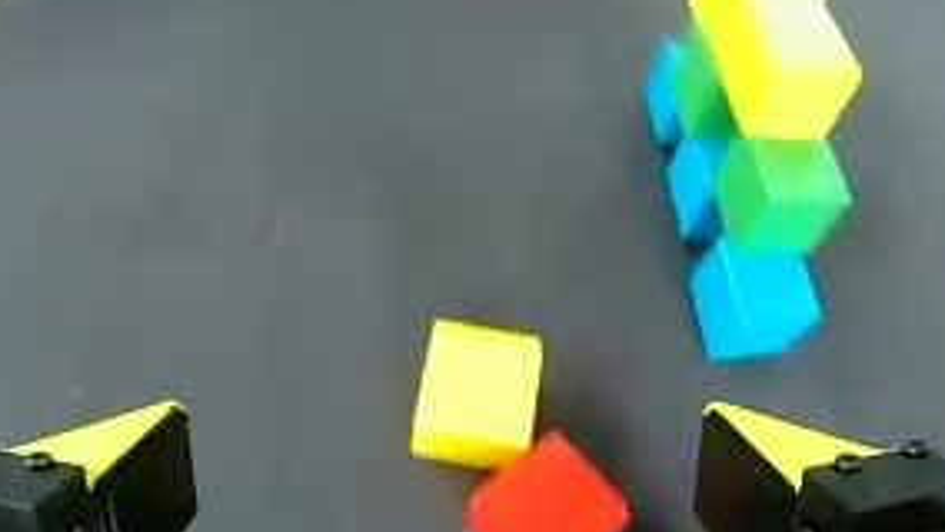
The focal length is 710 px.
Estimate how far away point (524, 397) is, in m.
0.17
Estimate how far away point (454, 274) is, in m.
0.23
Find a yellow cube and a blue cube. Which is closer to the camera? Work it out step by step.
Yellow cube: at (474, 417), depth ≈ 17.1 cm
Blue cube: at (697, 161), depth ≈ 23.3 cm
Comparison: 17.1 < 23.3
Closer: yellow cube
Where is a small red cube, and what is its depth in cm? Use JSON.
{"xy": [550, 510], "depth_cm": 15.7}
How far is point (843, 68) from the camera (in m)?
0.18
